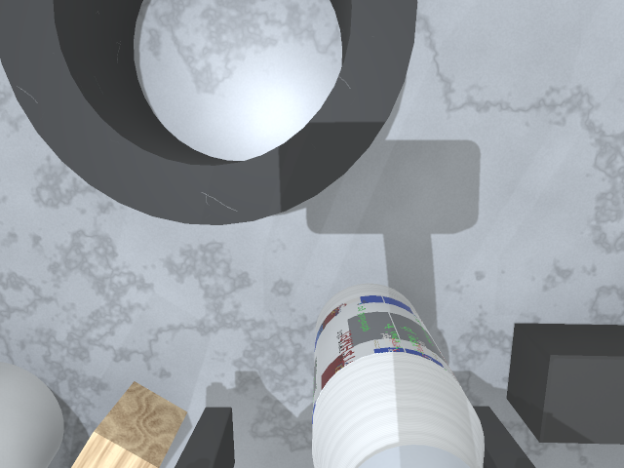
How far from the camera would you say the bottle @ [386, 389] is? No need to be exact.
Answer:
10 centimeters.
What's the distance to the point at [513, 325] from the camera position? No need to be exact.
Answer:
17 centimeters or so.
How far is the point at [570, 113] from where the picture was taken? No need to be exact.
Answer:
That's 16 centimeters.
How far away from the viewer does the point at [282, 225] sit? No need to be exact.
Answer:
Roughly 17 centimeters from the viewpoint.
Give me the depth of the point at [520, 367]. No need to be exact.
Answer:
That's 17 centimeters.
